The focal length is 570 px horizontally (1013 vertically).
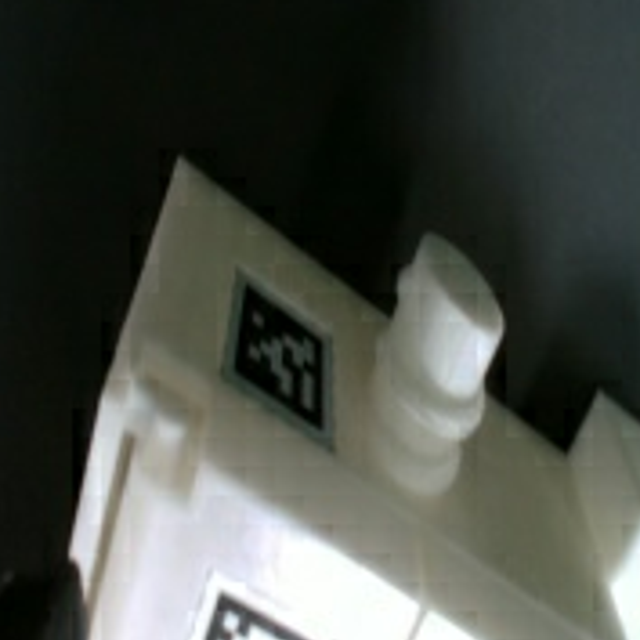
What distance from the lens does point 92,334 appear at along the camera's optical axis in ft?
0.519

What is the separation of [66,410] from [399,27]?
110mm

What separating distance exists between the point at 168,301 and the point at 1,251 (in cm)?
6.5

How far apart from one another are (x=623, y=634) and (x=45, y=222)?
0.154 metres

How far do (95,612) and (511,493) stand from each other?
0.096 metres

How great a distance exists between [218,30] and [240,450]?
0.061 m

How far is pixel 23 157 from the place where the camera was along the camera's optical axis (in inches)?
5.67

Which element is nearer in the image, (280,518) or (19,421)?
(280,518)

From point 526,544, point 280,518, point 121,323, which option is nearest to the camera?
point 280,518

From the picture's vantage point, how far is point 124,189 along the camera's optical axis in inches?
5.75

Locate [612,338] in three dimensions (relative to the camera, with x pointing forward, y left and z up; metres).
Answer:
(0.159, -0.082, -0.003)

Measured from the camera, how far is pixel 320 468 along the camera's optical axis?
111mm

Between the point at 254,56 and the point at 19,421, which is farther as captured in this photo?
the point at 19,421

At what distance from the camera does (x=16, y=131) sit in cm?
14.2

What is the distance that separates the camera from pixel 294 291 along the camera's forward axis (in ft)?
0.457

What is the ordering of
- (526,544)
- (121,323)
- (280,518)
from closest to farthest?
(280,518)
(526,544)
(121,323)

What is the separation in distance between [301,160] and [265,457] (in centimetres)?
5.3

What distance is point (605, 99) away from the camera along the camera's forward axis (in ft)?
0.456

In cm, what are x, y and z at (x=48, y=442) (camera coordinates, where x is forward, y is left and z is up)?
(16.9, 7.8, -2.0)

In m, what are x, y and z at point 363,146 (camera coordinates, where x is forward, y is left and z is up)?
(0.142, -0.011, 0.024)

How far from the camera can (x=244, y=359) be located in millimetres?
117

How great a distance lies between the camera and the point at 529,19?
5.25 inches

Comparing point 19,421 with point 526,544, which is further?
point 19,421
